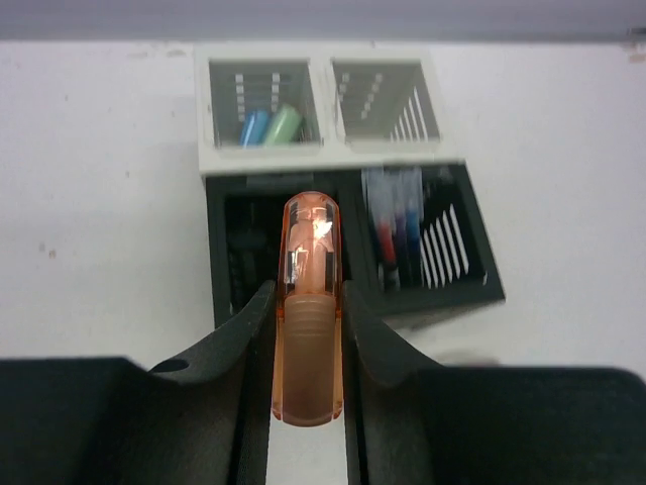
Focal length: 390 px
(1) Say the depth of the light-grey tray at (323, 157). I need it in inches.
Solution: 10.7 inches.
(2) Can you see whether the spot at (385, 254) or the spot at (630, 136) is farther from the camera?
Solution: The spot at (630, 136).
(3) The spot at (395, 221) — depth? I need it in inches.
Solution: 10.8 inches.
(4) From this vantage point, how far off is the spot at (593, 352)? I need it in inches.
Solution: 15.7 inches.
(5) what is distance of the spot at (487, 289) to the camera
I need it in inches.
Solution: 10.2 inches.
(6) What is the distance between the light-grey tray at (323, 157) and the spot at (593, 352), measured point to point? I need it in inches.
Solution: 13.6 inches.
(7) How far from the camera would you say the spot at (434, 155) is? I need it in inches.
Solution: 11.3 inches.
(8) How far is the spot at (630, 136) away from the spot at (487, 289)? I need it in inches.
Solution: 16.6 inches.
